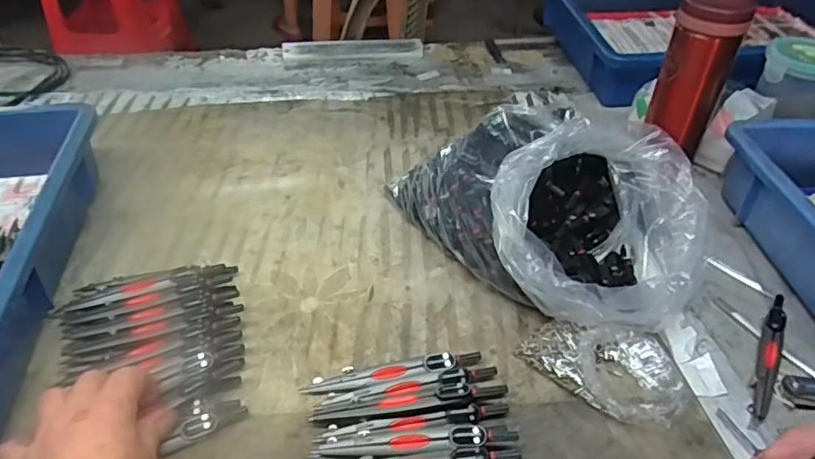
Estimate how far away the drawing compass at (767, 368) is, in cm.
44.2
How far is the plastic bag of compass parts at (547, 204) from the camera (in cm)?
50.2
